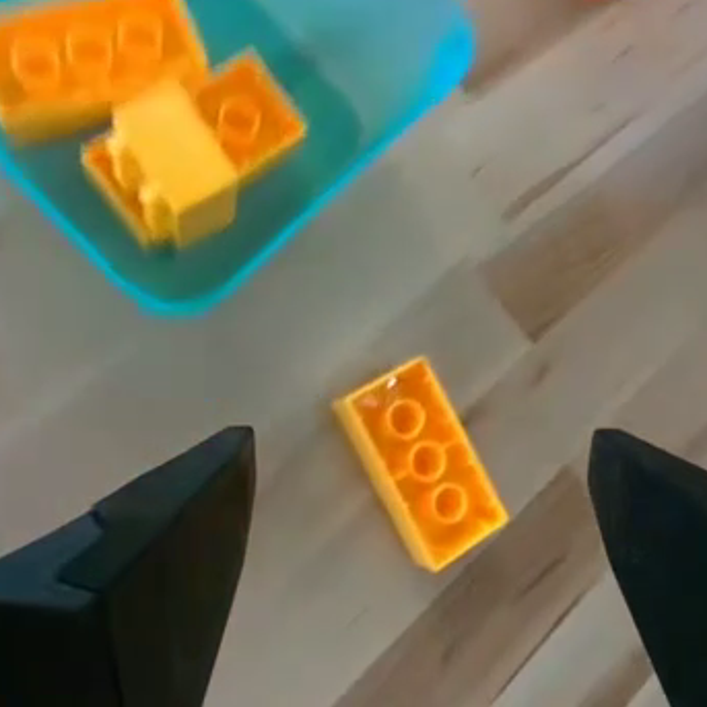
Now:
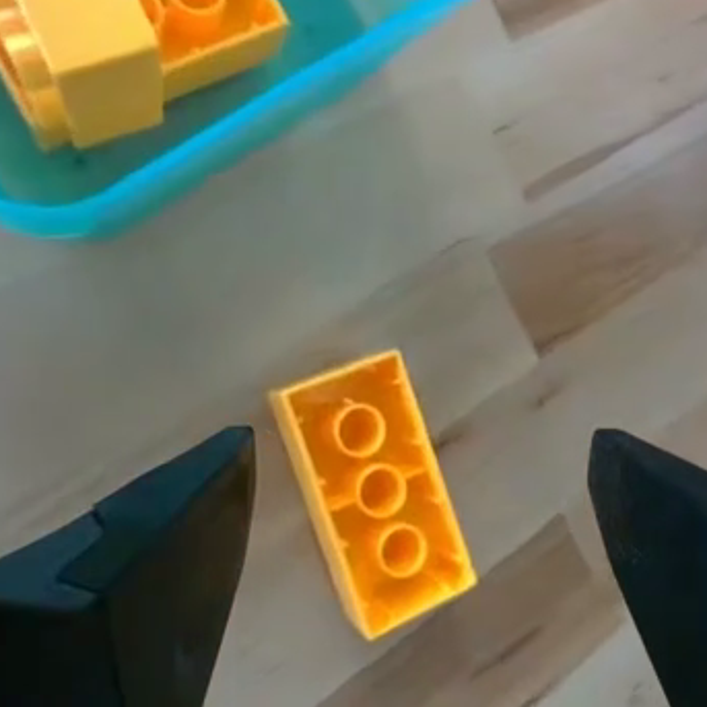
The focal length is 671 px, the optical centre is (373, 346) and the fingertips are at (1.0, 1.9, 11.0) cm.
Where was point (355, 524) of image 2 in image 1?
[413, 489]
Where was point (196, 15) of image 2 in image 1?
[242, 137]
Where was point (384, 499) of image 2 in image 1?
[431, 468]
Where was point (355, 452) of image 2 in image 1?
[405, 436]
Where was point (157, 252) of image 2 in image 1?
[237, 311]
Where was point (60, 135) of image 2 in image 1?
[165, 241]
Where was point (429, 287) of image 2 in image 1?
[440, 303]
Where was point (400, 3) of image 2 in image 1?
[396, 108]
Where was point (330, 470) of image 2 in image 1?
[389, 452]
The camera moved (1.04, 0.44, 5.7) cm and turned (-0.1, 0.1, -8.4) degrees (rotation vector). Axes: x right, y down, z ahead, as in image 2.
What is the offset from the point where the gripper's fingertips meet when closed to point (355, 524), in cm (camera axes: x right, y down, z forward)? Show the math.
Match in image 1: (413, 489)
Lens distortion: small
Corrected for the turn = (413, 489) rotated by (0.1, -0.1, 8.4) degrees = (391, 492)
Shift in x = 391 − 355 = 36 px
Pixels from centre = 391 − 373 = 18 px
Depth = (focal length × move right − pixels from centre × move ahead) / shift = (671 × 1.04 − 18 × 5.7) / 36 = (697.84 − 102.6) / 36 = 595.24 / 36 = 16.5 cm
Right of the camera = (x − centre x) × depth / focal length = (355 − 373) × 16.5 / 671 = -0.4 cm
Down from the camera = (y − centre y) × depth / focal length = (524 − 346) × 16.5 / 671 = 4.4 cm
Offset = (right, down, depth) − fingertips = (-0.4, 4.4, 16.5) − (1.0, 1.9, 11.0) = (-1.4, 2.5, 5.5) cm
Between the fingers? no
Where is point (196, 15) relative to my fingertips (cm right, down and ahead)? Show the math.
Match in image 1: (242, 137)
Lens distortion: small
Corrected for the turn = (242, 137) rotated by (0.1, -0.1, 8.4) degrees = (273, 119)
Shift in y = 119 − 15 = 104 px
Pixels from centre = 119 − 346 = -227 px
Depth = (focal length × move down − pixels from centre × move ahead) / shift = (671 × 0.44 − (-227) × 5.7) / 104 = (295.24 − (-1293.9)) / 104 = 1589.14 / 104 = 15.3 cm
Right of the camera = (x − centre x) × depth / focal length = (196 − 373) × 15.3 / 671 = -4.0 cm
Down from the camera = (y − centre y) × depth / focal length = (15 − 346) × 15.3 / 671 = -7.5 cm
Offset = (right, down, depth) − fingertips = (-4.0, -7.5, 15.3) − (1.0, 1.9, 11.0) = (-5.0, -9.4, 4.3) cm
Between the fingers? no
